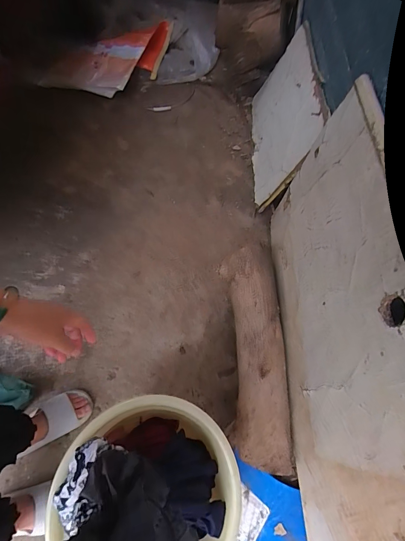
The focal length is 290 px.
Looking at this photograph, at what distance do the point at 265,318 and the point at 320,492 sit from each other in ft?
1.376

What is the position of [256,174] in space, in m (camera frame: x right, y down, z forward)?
(0.225, -0.395, 1.212)

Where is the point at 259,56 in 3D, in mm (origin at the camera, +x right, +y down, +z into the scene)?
(246, -921, 1263)

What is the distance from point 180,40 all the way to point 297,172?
1.134 m

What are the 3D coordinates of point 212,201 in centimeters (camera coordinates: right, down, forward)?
(4.2, -28.7, 122.1)

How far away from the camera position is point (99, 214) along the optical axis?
3.849 feet

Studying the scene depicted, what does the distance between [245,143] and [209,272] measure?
660mm

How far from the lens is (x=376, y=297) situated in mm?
535

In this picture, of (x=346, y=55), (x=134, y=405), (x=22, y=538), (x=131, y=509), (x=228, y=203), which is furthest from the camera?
(x=228, y=203)

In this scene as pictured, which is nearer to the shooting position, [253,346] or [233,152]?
[253,346]

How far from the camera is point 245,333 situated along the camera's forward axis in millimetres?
858

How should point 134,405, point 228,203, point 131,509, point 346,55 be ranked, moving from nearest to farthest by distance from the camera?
point 131,509
point 134,405
point 346,55
point 228,203

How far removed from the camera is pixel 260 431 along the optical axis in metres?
0.753

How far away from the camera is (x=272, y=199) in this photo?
110.0 cm

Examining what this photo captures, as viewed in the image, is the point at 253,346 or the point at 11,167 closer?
the point at 253,346

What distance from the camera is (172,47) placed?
153.6cm

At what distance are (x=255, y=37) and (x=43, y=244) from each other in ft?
3.905

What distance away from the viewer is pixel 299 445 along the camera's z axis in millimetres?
757

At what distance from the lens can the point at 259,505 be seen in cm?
76.7

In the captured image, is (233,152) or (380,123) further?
(233,152)

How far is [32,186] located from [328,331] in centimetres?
121.3

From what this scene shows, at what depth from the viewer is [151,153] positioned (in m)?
1.328

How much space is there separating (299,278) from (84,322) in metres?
0.614
